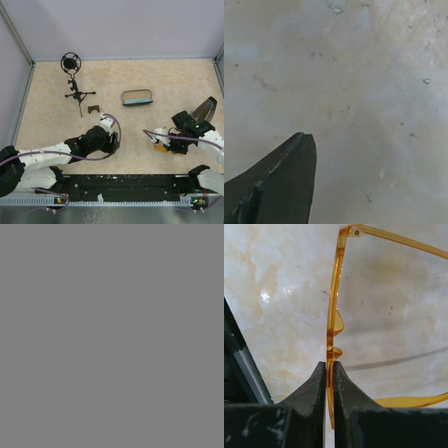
The distance between the lens and pixel (442, 130) is 19.6 cm.
Compared with pixel (281, 169), pixel (229, 55) is farther from the lens by 6.9 cm.
The real-world distance between pixel (280, 223) and pixel (442, 130) is approximately 10.3 cm.
Depth-wise, of pixel (262, 134) and pixel (280, 223), the nearer is pixel (280, 223).
The estimated depth of pixel (436, 64) from the camera is 19.4 cm.
The direct distance between pixel (436, 64) and pixel (378, 120) works out to 3.3 cm.
Pixel (378, 120) is at a depth of 19.2 cm.
Measured in 3D, the distance from pixel (229, 55) to pixel (281, 169) is 8.1 cm.
